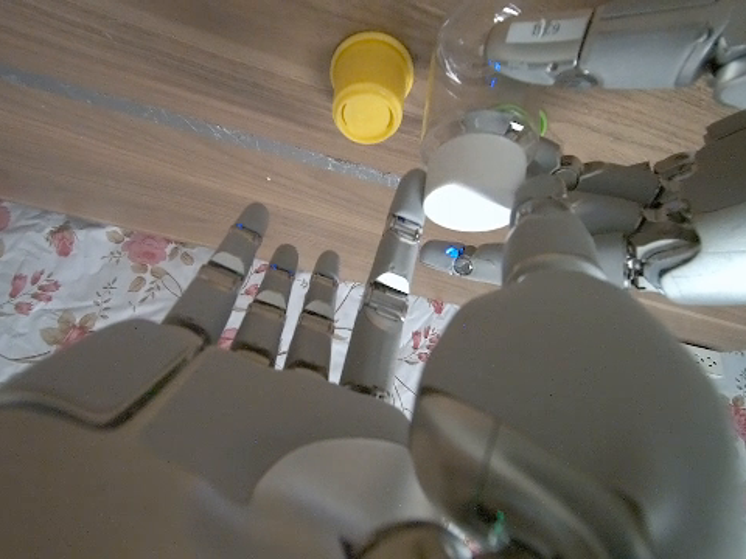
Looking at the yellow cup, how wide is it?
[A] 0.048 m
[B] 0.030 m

[A]

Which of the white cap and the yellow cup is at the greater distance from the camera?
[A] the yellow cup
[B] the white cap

[A]

